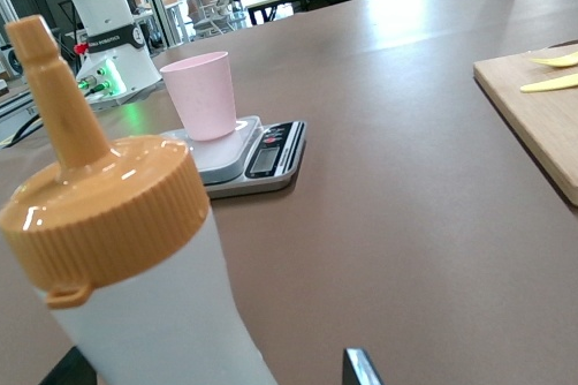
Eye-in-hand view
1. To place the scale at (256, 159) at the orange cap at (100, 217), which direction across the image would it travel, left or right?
Left.
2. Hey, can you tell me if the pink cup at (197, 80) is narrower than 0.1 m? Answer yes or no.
Yes.
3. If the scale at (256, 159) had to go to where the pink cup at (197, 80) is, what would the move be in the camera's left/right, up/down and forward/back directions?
0.060 m left, then 0.081 m up, then 0.005 m back.
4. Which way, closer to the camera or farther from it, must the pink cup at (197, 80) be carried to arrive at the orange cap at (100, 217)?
Closer.
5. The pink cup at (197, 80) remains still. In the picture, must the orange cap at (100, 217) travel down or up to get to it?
Up.
